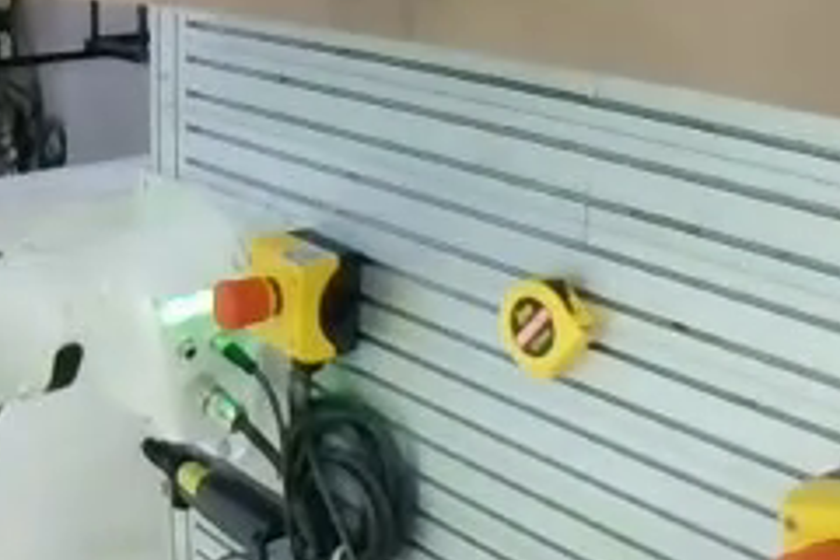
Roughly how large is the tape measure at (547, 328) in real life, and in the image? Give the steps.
Real span: about 5.9 cm
Edge pixels: (547, 281), (547, 376)
Span in pixels = 376 - 281 = 95 px
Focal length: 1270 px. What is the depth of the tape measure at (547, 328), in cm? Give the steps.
Distance = focal length * real span / span in pixels = 1270 * 5.9 / 95 = 78.9 cm
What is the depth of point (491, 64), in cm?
80.3
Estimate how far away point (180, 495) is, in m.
1.160
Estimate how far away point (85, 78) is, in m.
2.808
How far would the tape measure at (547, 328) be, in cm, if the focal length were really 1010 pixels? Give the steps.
Distance = focal length * real span / span in pixels = 1010 * 5.9 / 95 = 62.7 cm
